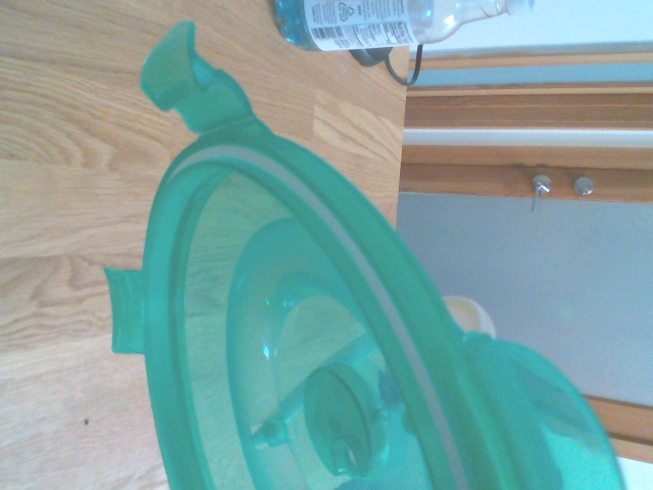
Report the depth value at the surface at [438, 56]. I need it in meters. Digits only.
1.50
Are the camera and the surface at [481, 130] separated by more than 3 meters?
No
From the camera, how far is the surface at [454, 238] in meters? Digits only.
2.46
